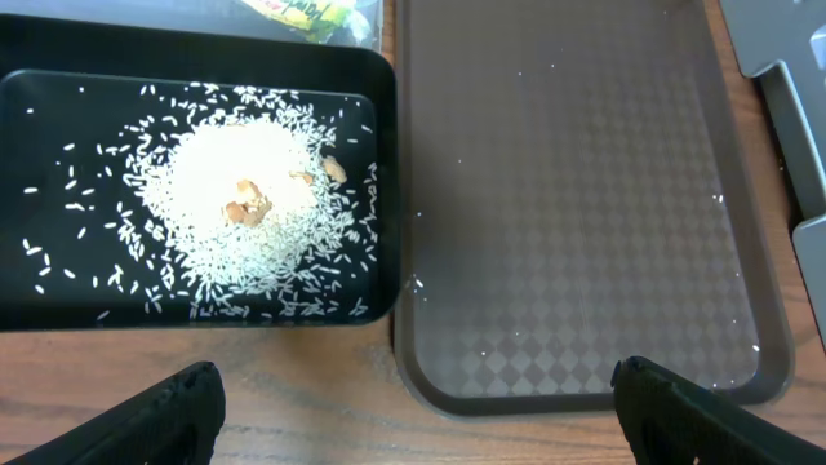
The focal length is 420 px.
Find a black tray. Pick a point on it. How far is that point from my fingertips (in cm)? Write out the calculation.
Where the fingertips would meet: pixel (412, 382), depth ≈ 9.5 cm
Black tray: pixel (67, 76), depth ≈ 28.5 cm
Forward = object depth - fingertip depth = 28.5 - 9.5 = 19.0 cm
Right of the fingertips ≈ -23.9 cm
Down from the fingertips ≈ -14.1 cm
Total distance = sqrt(forward^2 + right^2 + down^2) = sqrt(19.0^2 + (-23.9)^2 + (-14.1)^2) = 33.6 cm
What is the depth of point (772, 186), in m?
0.372
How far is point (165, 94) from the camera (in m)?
0.293
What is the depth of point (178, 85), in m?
0.297
